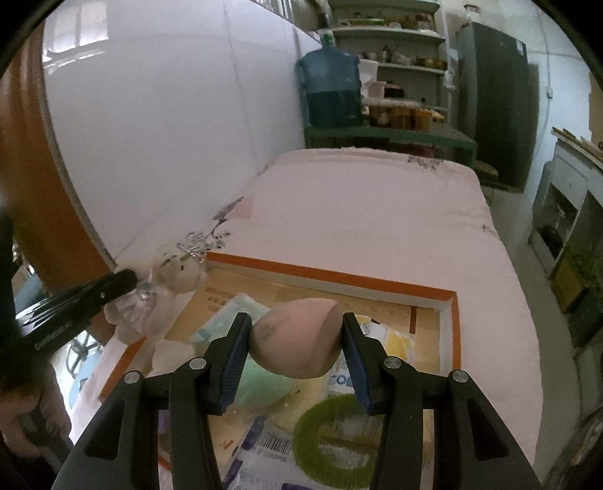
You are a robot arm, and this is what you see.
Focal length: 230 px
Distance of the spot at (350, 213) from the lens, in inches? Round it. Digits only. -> 14
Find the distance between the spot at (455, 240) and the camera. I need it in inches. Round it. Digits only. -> 11
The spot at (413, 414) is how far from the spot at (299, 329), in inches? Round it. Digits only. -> 2
